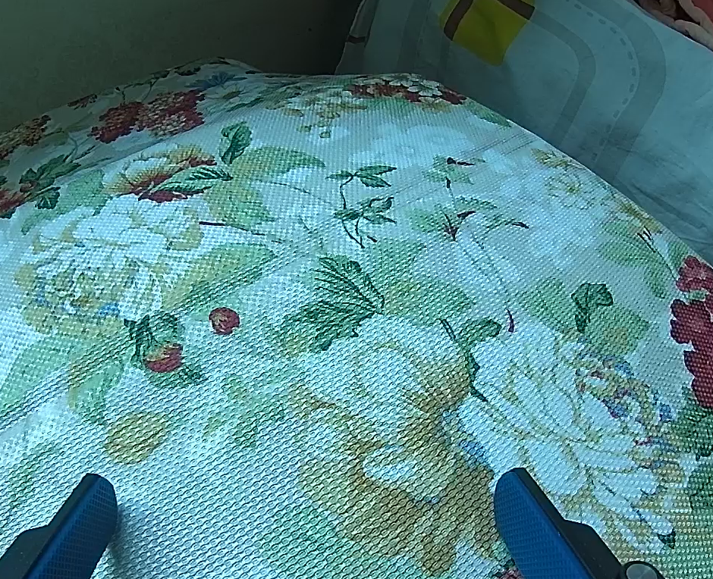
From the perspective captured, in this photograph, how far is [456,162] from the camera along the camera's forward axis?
217mm

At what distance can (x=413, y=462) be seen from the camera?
0.12 m

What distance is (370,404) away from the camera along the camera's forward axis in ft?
0.41

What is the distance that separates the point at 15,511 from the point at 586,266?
0.711 ft

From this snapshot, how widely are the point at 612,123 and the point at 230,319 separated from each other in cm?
29.9

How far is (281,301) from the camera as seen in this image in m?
0.15

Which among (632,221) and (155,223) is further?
(632,221)

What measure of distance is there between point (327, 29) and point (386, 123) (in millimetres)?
352

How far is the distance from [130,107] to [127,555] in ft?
1.01

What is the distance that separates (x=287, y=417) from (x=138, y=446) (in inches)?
1.66

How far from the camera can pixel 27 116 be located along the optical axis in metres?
0.34

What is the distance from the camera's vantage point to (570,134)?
0.31 m

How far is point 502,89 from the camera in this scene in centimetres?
33.7

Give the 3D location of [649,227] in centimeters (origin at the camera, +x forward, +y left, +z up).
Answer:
(19.5, -14.4, 3.5)

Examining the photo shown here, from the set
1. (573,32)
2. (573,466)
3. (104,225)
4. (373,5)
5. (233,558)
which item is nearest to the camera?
(233,558)

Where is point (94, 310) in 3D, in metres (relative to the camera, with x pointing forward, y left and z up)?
(0.142, 0.089, -0.005)

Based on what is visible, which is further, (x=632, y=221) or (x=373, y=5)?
(x=373, y=5)

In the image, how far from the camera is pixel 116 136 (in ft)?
0.87

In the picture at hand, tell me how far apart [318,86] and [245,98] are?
1.94 inches

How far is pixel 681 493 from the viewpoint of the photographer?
0.11 metres

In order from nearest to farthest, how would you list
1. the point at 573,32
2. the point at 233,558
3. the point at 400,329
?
the point at 233,558 < the point at 400,329 < the point at 573,32

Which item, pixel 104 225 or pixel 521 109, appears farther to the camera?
pixel 521 109

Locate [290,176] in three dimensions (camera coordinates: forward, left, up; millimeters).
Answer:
(199, 28, 50)
